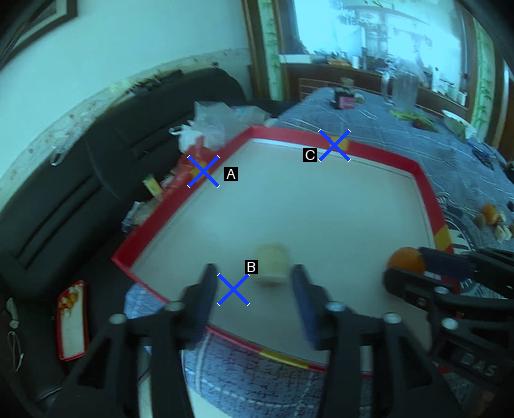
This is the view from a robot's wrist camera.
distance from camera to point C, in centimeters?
24.5

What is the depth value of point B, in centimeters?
13.1

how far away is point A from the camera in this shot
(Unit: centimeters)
20.3

